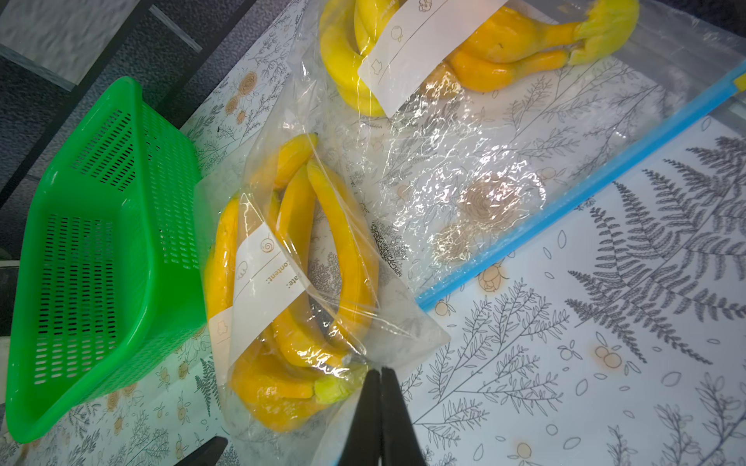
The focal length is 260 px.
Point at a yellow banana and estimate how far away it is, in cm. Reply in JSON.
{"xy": [356, 249], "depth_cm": 22.3}
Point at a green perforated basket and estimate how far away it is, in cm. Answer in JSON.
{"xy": [110, 303], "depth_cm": 39.4}
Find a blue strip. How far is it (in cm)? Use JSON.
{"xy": [514, 238], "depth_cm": 20.2}
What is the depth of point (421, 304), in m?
0.219
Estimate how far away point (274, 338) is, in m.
0.210
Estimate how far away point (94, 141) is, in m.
0.408
